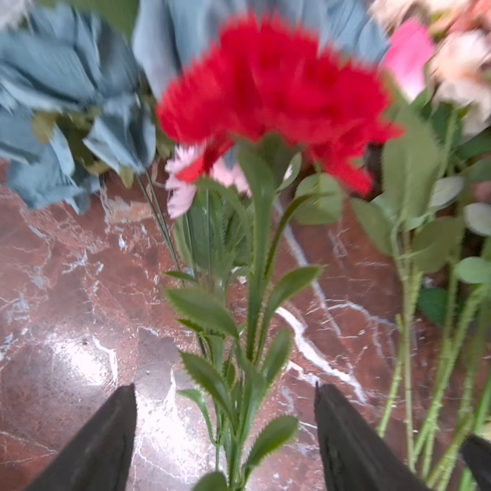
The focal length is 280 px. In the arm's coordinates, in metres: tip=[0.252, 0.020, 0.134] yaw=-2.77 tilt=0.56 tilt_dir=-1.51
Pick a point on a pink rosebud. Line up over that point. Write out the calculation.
Pink rosebud: pixel (411, 48)
Going straight down, the gripper lands at: (196, 323)
Offset right in the image ≈ 0.142 m
Offset up in the image ≈ 0.182 m
Image right, in the arm's axes = (cos(yaw), sin(yaw)) = (cos(-2.77), sin(-2.77)) = (-0.932, -0.363)
Image up, in the arm's axes = (-sin(yaw), cos(yaw)) = (0.363, -0.932)
Move = offset right × image right + offset up × image up = 0.142 × (-0.932, -0.363) + 0.182 × (0.363, -0.932) = (-0.066, -0.221) m
Target = tip + move = (0.252, 0.020) + (-0.066, -0.221) = (0.186, -0.201) m
Distance to move = √((-0.066)² + (-0.221)²) = 0.231 m
Lined up to begin with (within 0.02 m)? 0.231 ≥ 0.02, so no
